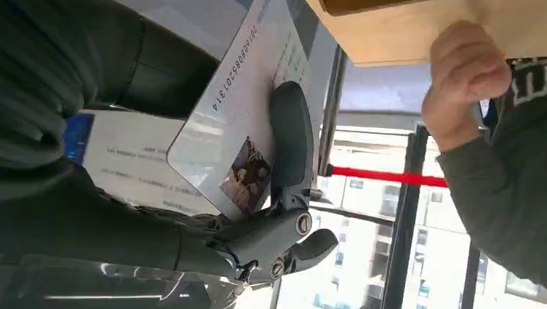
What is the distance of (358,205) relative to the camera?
3.476 metres

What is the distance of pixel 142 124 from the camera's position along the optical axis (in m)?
3.932

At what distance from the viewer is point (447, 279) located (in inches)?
113.94

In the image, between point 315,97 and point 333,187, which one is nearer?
point 315,97

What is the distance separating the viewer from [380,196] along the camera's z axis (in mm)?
3382

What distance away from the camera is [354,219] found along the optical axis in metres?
3.462

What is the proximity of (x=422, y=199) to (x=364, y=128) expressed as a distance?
3.171 ft

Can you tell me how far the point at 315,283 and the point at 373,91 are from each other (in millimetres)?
2181

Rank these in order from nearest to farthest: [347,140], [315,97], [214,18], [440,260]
[315,97]
[214,18]
[440,260]
[347,140]

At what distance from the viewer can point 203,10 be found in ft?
6.544

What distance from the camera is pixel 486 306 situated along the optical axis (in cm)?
271.1

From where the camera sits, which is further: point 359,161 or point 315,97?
point 359,161

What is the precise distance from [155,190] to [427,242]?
295.9 cm

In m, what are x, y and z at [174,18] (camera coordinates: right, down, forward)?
(-0.674, -0.931, 2.165)

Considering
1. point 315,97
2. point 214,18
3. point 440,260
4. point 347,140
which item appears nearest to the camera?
point 315,97

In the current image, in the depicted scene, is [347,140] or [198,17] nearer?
[198,17]

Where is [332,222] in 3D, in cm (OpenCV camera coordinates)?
(67.0, 78.2, 357.9)

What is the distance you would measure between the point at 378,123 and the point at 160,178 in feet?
8.279

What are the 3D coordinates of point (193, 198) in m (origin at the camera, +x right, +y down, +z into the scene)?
(-0.854, 0.466, 3.377)

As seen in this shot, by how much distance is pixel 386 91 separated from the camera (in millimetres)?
2744

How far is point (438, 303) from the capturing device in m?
2.883

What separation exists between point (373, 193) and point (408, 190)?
0.396 metres

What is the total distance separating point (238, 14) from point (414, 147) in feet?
7.584
